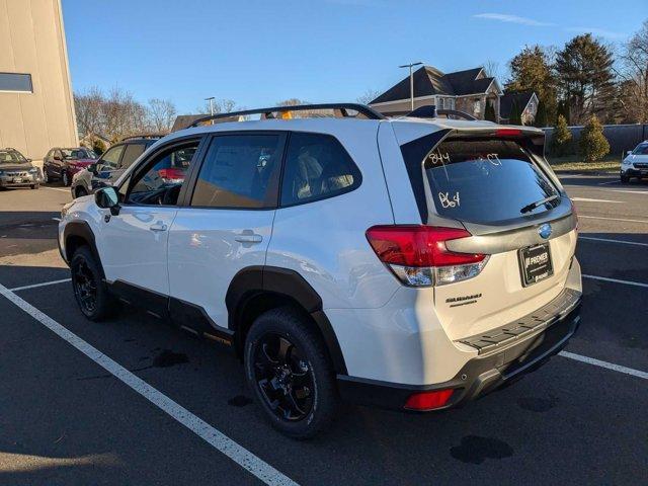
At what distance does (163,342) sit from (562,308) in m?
3.26

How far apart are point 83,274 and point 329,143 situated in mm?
3375

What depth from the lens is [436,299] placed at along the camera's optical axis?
2.37 m

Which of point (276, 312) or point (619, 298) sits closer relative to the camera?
point (276, 312)

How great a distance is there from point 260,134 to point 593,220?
364 inches

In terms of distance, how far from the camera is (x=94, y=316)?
16.3ft

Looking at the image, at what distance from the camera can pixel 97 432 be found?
3.16 meters

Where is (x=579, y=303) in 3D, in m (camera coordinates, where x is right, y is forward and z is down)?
(1.61, 3.24, 0.38)

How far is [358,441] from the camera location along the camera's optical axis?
303cm

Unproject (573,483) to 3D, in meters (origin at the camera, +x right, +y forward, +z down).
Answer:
(1.27, 2.61, 1.22)

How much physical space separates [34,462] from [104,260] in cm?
200

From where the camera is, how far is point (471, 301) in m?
2.47

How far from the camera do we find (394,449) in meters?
2.96

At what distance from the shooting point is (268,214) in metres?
2.98

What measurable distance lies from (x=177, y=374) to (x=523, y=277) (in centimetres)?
264

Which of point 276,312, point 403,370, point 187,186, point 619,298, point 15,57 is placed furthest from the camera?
point 15,57

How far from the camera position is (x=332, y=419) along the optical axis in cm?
285

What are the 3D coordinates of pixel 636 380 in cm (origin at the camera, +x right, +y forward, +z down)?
(225, 370, 99)

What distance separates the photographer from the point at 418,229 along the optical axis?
238 centimetres

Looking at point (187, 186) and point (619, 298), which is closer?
point (187, 186)

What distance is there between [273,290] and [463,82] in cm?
5844

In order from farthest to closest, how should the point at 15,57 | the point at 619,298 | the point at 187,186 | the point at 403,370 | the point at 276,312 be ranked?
the point at 15,57 → the point at 619,298 → the point at 187,186 → the point at 276,312 → the point at 403,370

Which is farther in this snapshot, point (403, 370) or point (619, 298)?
point (619, 298)
